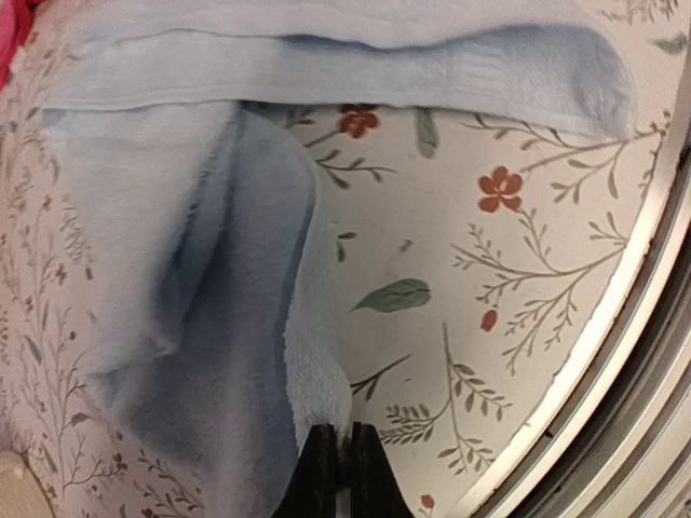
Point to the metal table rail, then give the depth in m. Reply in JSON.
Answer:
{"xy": [637, 356], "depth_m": 0.118}

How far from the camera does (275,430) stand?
5.41 inches

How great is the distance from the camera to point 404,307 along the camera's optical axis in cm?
13.9

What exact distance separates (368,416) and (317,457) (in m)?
0.073

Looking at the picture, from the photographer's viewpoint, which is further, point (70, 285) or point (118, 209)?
point (70, 285)

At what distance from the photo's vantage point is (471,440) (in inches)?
5.19

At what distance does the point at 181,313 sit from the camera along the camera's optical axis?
137 mm

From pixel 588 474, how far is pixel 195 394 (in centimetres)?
17.9

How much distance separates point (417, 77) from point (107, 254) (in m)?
0.147

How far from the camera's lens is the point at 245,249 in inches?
5.62

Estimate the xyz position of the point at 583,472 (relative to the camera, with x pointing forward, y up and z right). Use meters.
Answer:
(0.120, -0.097, 0.108)

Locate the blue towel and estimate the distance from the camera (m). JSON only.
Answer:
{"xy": [216, 324], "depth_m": 0.143}

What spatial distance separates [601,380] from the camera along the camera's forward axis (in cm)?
12.2

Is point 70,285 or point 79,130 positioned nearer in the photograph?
point 79,130

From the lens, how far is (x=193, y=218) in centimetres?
13.2

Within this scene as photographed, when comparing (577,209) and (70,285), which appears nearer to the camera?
(577,209)

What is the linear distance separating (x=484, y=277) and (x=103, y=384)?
171 mm

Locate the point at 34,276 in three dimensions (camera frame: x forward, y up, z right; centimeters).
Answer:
(21.0, -1.7, -23.2)

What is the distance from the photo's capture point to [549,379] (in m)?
0.124
